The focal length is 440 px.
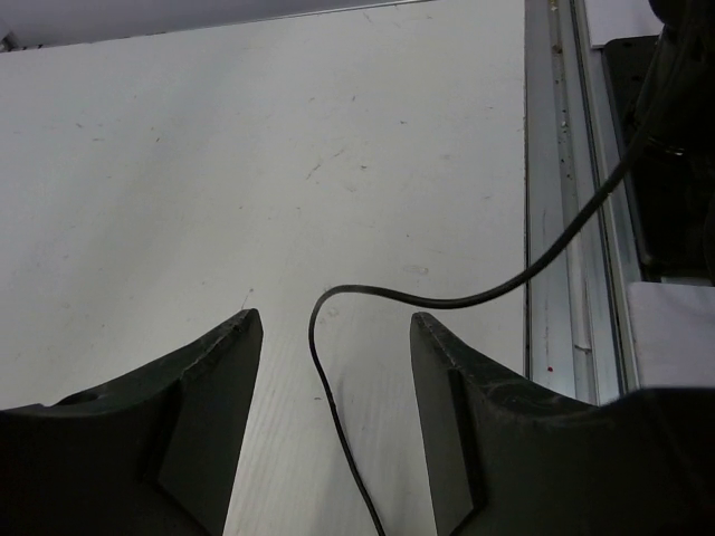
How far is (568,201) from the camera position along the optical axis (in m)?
0.27

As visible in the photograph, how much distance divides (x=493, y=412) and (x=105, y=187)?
1.244ft

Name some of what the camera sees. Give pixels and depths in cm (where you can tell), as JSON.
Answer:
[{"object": "cord", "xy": [335, 413]}, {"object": "metal rail", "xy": [553, 201], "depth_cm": 27.0}]

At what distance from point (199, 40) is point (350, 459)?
18.45 inches

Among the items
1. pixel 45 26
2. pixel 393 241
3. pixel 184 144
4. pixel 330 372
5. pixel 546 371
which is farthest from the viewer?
pixel 45 26

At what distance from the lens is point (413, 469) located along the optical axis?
19.1cm

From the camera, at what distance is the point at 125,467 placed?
64mm

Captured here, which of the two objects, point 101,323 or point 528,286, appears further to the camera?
point 101,323

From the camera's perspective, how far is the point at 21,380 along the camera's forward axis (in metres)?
0.26

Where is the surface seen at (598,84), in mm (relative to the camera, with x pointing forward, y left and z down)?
(310, -178, -134)

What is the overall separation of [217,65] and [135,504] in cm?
45.0

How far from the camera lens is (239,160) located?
1.119 ft

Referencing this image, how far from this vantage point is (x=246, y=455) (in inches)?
8.25

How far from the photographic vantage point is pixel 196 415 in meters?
0.09

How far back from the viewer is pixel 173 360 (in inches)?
3.90

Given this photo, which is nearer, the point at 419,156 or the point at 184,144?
the point at 419,156

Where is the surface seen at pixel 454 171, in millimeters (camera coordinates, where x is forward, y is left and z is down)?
(287, -69, -66)

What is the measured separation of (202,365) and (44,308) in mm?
265
